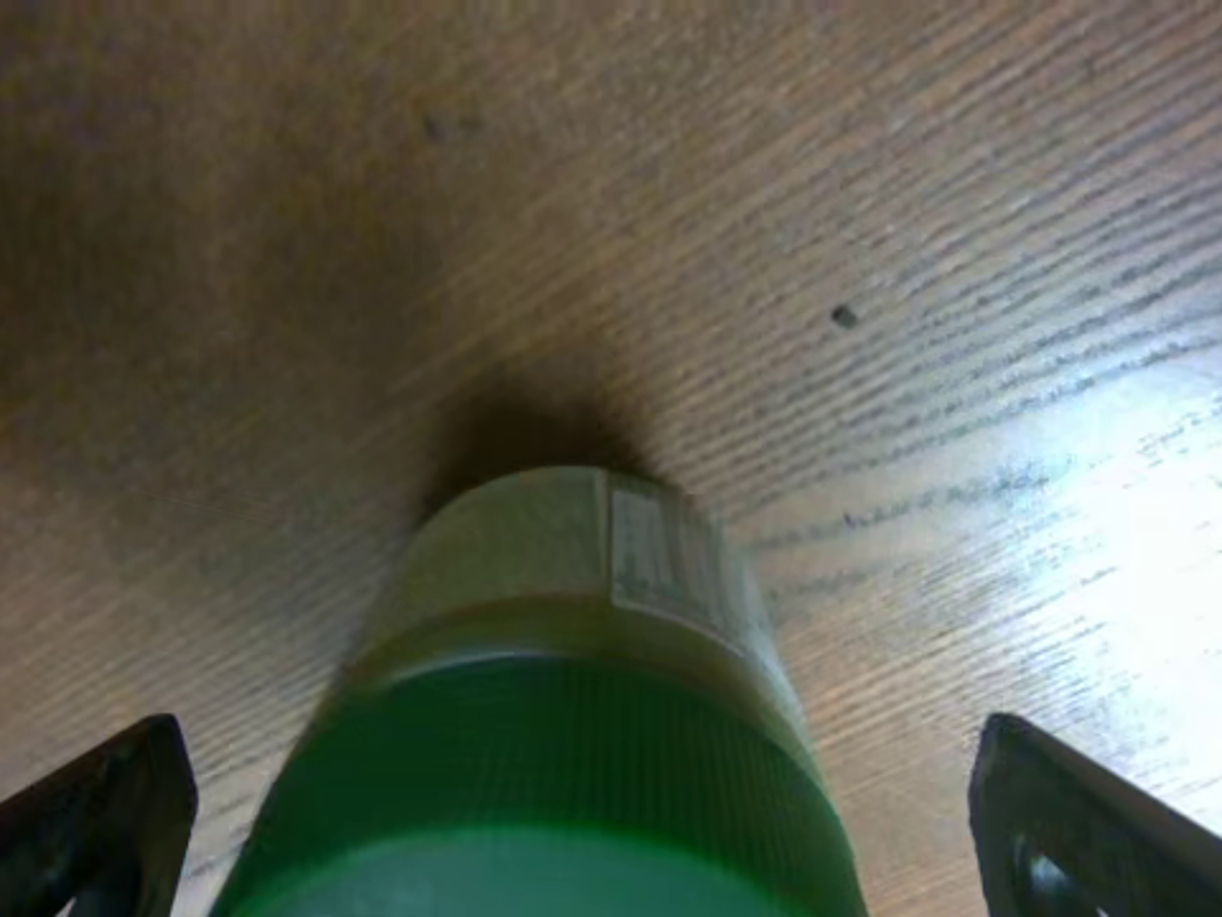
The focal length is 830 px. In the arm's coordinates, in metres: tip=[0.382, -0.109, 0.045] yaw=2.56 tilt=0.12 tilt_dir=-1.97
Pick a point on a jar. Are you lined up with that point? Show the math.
Jar: pixel (571, 689)
Going straight down, the gripper lands at: (596, 561)
Offset right in the picture: about -0.002 m
Offset up in the picture: about 0.017 m (measured parallel to the ground, though from here the point appears below the landing spot)
Picture right, in the arm's axes = (cos(yaw), sin(yaw)) = (cos(2.56), sin(2.56)) = (-0.836, 0.549)
Picture up, in the arm's axes = (-sin(yaw), cos(yaw)) = (-0.549, -0.836)
Move = offset right * picture right + offset up * picture up = -0.002 * (-0.836, 0.549) + 0.017 * (-0.549, -0.836) = (-0.008, -0.015) m
Target = tip + move = (0.382, -0.109) + (-0.008, -0.015) = (0.374, -0.124) m
Distance to move = sqrt((-0.008)^2 + (-0.015)^2) = 0.017 m
Lined up (within 0.02 m)? 0.017 < 0.02, so yes
